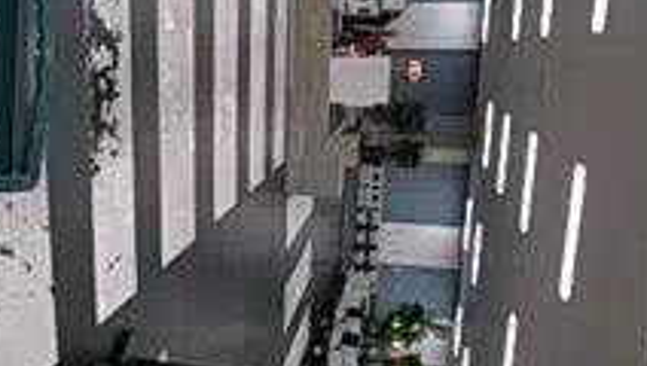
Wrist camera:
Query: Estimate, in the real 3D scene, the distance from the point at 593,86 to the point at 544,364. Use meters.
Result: 2.830 m.
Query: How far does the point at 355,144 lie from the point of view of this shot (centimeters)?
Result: 883.7 cm.
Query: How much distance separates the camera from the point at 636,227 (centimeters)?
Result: 483.7 cm.
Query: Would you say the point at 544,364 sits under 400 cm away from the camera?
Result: No.
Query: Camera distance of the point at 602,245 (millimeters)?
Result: 5567 mm.
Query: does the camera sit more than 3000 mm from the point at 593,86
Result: Yes.
